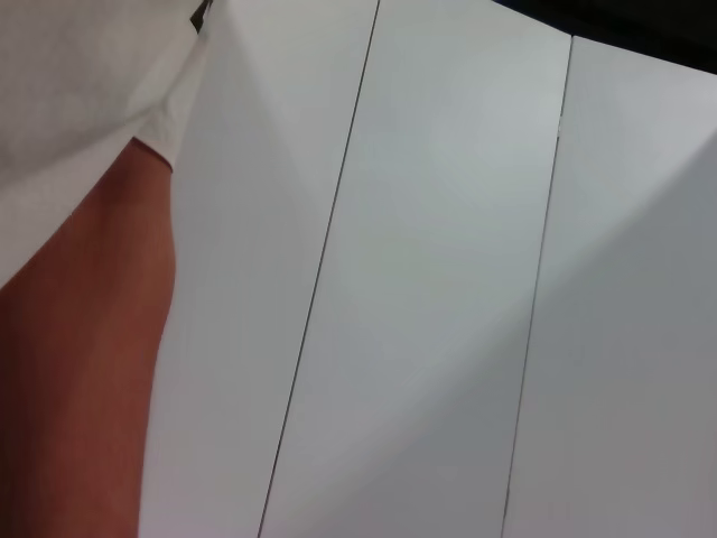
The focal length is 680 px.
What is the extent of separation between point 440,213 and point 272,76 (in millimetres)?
343

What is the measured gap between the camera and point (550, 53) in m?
1.244

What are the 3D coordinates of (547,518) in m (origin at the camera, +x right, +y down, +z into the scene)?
(0.297, 0.372, 1.041)

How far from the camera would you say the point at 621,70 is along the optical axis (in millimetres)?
1276

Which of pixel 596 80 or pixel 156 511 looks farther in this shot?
pixel 596 80

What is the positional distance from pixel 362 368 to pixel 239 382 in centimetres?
18.5

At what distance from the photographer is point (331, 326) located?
1.010 metres

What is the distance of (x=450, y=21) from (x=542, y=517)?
83.0 centimetres

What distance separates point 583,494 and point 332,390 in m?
0.425

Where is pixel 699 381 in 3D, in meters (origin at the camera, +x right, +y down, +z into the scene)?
(0.575, 0.180, 1.136)

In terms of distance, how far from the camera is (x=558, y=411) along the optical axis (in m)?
1.088

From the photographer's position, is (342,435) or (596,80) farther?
(596,80)

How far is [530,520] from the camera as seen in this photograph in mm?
1037

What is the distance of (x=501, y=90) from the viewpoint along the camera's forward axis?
1.192 m

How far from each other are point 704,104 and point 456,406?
30.33 inches

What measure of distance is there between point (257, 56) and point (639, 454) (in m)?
0.867

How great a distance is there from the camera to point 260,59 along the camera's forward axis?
42.20 inches

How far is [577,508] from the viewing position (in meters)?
1.051

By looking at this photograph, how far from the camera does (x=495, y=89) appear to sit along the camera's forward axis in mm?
1189

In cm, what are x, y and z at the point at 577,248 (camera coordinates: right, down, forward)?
(38.5, -4.2, 116.3)
